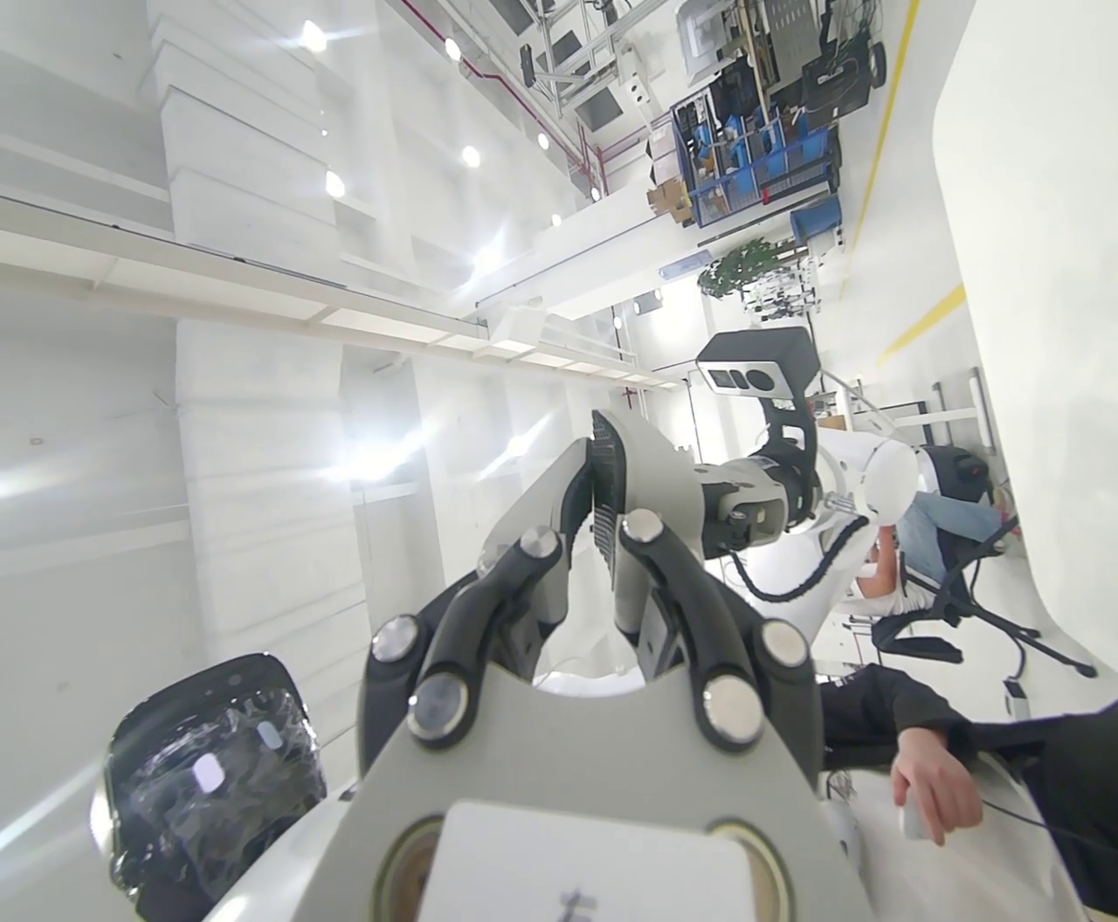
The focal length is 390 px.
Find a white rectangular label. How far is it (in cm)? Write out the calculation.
Location: (502, 863)
Endpoints: (434, 861), (748, 861)
Span in the image = 748 − 434 = 314 px
Actual span ≈ 3.7 cm
Distance = focal length × actual span ÷ span in the image = 390 × 3.7 ÷ 314 = 4.6 cm
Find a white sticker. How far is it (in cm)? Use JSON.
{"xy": [207, 769], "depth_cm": 38.3}
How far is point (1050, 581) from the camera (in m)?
0.393
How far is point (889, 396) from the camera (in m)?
3.810
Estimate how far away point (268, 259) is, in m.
3.713
